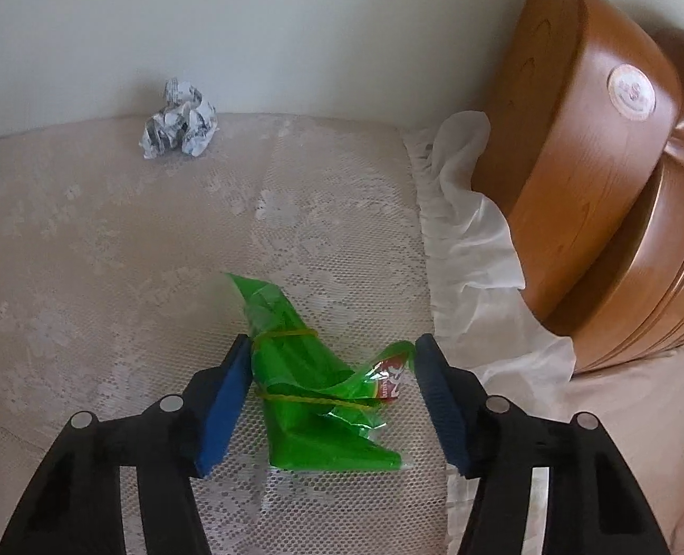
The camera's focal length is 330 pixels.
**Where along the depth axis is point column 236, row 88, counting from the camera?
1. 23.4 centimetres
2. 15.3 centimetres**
1

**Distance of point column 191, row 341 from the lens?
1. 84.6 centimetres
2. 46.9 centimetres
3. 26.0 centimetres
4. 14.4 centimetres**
4

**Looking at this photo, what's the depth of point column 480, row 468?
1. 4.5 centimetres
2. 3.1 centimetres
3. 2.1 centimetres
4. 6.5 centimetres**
4

